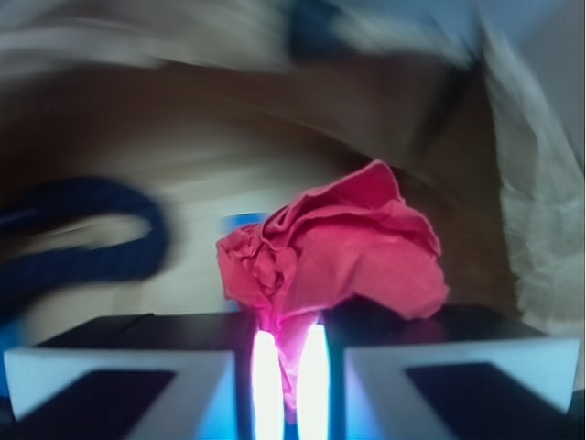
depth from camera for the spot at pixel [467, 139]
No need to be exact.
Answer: around 0.18 m
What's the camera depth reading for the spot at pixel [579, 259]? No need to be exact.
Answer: around 0.18 m
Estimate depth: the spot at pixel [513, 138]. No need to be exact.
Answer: around 0.17 m
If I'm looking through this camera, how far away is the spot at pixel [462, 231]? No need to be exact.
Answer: around 0.18 m
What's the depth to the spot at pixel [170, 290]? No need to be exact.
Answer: around 0.16 m
